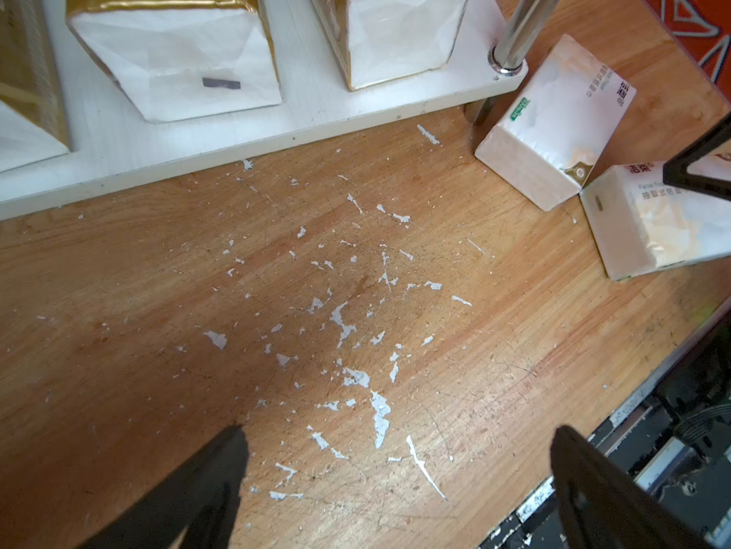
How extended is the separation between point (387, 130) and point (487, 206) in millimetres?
121

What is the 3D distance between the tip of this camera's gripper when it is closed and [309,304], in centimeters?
17.4

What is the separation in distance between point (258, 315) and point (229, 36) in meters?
0.173

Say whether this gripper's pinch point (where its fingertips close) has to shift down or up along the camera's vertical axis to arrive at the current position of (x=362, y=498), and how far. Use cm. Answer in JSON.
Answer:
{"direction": "down", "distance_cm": 10.7}

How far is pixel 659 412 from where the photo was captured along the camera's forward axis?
10.30 inches

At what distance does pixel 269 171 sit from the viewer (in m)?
0.282

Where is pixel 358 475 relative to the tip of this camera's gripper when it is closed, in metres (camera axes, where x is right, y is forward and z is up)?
(-0.013, 0.139, -0.093)

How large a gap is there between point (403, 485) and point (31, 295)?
305 mm

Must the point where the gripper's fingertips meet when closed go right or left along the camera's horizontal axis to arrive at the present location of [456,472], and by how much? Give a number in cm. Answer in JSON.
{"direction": "right", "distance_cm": 6.3}

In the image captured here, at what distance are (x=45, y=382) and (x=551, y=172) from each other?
1.353 ft

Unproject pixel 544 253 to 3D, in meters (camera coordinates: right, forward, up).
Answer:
(0.176, 0.285, 0.020)

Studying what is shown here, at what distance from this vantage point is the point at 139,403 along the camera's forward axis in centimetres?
23.8

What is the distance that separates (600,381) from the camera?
0.859ft

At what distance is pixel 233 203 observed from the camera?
0.898 ft

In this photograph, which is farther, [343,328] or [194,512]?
[343,328]

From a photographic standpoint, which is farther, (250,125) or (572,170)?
(572,170)

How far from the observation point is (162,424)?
9.28 inches

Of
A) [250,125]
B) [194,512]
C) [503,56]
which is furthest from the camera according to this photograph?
[503,56]

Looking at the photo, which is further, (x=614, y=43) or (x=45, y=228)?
(x=614, y=43)

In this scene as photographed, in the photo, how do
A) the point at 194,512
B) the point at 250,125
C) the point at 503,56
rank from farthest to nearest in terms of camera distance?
the point at 503,56 → the point at 250,125 → the point at 194,512

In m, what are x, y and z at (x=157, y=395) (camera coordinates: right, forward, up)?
(-0.148, 0.239, -0.081)

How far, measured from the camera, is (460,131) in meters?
0.306

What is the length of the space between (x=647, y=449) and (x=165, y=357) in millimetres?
408

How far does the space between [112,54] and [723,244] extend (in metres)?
0.454

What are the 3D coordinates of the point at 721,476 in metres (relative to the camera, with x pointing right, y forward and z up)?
(0.318, 0.249, -0.168)

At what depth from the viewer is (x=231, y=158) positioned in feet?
0.736

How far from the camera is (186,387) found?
0.792 feet
